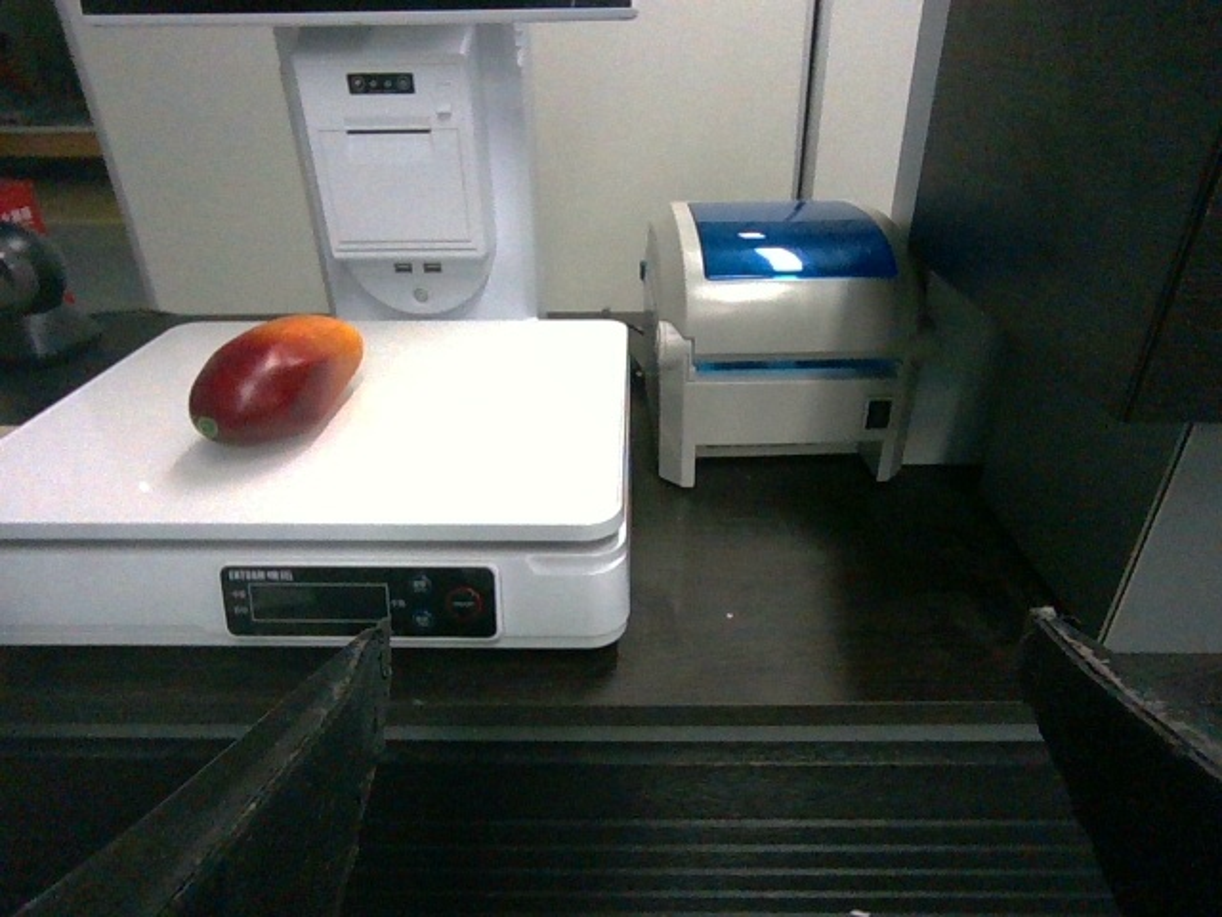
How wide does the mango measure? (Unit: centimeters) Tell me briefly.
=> About 9.5 cm.
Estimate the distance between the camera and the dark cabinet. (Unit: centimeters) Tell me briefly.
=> 30.4 cm.
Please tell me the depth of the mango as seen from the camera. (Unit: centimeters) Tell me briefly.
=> The mango sits about 39.2 cm away.
